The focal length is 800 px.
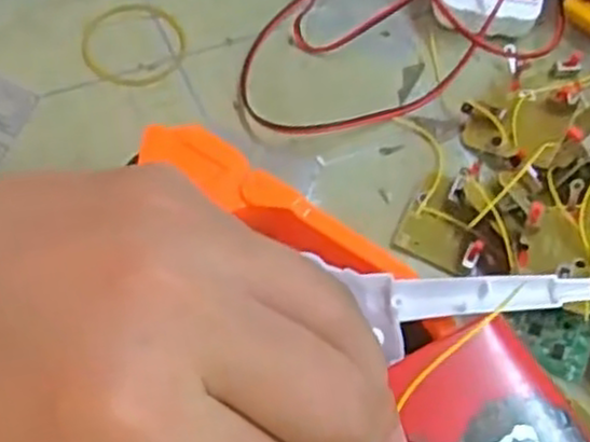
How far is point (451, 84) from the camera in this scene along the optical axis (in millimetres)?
382

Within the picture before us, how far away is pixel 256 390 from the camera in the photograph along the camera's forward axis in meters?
0.134

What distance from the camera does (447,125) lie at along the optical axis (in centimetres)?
36.7

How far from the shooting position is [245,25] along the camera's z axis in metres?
0.397

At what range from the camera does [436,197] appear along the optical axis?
0.340 meters

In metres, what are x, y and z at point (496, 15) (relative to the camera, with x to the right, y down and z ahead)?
(0.092, -0.092, 0.377)

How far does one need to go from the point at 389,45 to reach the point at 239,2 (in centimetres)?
7.6

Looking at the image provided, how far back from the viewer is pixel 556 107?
0.353 m

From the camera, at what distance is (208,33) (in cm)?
39.6

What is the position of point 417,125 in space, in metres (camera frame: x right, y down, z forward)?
(0.056, -0.042, 0.370)

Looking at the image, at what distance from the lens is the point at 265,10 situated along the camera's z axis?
1.313ft

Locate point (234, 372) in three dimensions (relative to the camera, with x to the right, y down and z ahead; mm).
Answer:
(-10, 26, 132)

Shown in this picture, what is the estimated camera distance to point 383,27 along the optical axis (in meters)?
0.399

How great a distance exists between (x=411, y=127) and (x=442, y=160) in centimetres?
2.3
